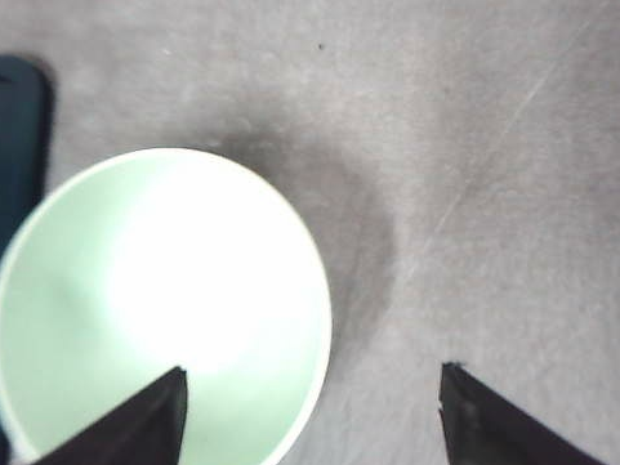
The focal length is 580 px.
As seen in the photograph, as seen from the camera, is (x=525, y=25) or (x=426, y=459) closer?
(x=426, y=459)

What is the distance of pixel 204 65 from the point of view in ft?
0.964

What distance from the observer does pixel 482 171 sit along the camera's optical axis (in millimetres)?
260

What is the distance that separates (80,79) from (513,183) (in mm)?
221

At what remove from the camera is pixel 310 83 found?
0.925 ft

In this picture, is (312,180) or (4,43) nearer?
(312,180)

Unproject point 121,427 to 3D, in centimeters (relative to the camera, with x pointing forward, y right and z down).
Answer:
(9.5, -3.1, 3.2)

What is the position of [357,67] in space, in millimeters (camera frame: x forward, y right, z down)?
(279, 23, -78)

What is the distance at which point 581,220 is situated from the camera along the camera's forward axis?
0.249 meters

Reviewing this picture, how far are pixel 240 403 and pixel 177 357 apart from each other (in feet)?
0.137

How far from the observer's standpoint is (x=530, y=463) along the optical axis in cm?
8.3

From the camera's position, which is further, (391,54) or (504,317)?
(391,54)

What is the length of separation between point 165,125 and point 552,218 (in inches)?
7.35

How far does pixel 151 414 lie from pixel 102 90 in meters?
0.240

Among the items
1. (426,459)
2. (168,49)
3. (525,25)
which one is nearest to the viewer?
(426,459)

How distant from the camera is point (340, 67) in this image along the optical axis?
0.920ft

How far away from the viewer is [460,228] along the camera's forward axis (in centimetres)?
25.8

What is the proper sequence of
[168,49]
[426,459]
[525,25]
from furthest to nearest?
[168,49] > [525,25] > [426,459]

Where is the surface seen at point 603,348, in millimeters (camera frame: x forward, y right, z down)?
(239, 121, 48)

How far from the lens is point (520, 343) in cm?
24.5

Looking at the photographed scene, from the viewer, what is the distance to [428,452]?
9.64 inches

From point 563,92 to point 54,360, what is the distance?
0.252 m

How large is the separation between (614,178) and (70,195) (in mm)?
228
